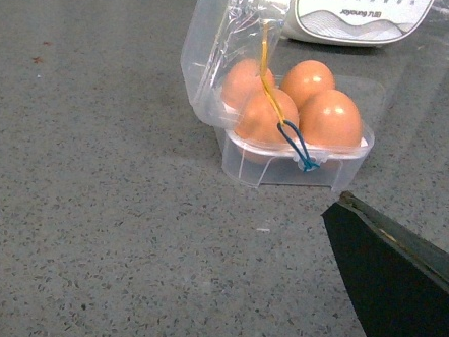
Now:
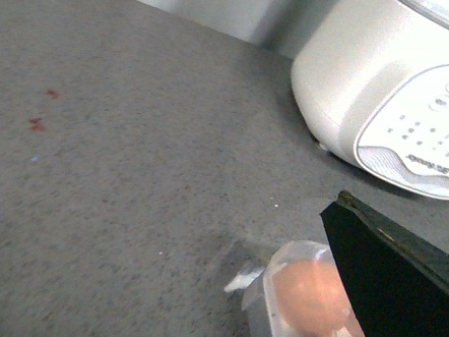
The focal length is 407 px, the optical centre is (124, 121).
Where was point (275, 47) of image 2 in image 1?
out of view
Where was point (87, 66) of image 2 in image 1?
[73, 27]
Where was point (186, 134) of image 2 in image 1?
[158, 48]
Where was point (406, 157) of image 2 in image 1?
[341, 13]
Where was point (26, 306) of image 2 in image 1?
[42, 136]
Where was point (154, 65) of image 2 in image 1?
[130, 18]
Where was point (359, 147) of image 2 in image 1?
[300, 17]
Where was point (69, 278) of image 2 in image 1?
[71, 121]
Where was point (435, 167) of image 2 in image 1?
[368, 14]
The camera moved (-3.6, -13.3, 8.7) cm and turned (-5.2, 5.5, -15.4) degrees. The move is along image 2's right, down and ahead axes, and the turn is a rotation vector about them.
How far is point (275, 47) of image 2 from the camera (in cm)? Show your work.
In image 1: out of view, so can't triangulate
Estimated depth ~ 61.0 cm
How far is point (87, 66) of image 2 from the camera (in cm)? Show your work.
In image 1: (73, 27)
Lens distortion: small
Without the rotation = (73, 27) rotated by (5.2, -5.5, 15.4) degrees = (64, -30)
Disparity in y = -30 - 66 = -96 px
Pixels from centre = -30 - 121 = -151 px
Depth = (focal length * move down - pixels from centre * move ahead) / disparity = (407 * (-13.3) - (-151) * 8.7) / (-96) = (-5413.1 - (-1313.7)) / (-96) = -4099.4 / (-96) = 42.7 cm
